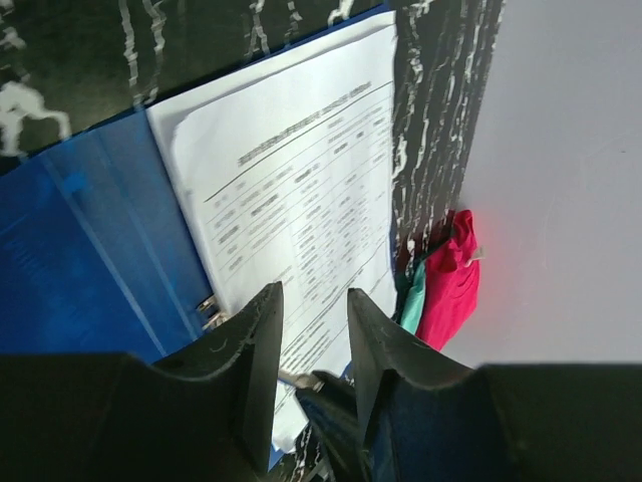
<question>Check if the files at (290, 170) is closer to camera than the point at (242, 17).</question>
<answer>No.</answer>
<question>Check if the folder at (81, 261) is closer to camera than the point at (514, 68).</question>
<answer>Yes.</answer>
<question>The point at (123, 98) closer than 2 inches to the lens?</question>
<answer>No.</answer>
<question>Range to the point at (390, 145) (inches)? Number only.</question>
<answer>13.8</answer>
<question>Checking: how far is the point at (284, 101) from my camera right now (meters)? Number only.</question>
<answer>0.220</answer>
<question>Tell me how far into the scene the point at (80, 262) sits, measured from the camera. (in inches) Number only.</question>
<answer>6.0</answer>
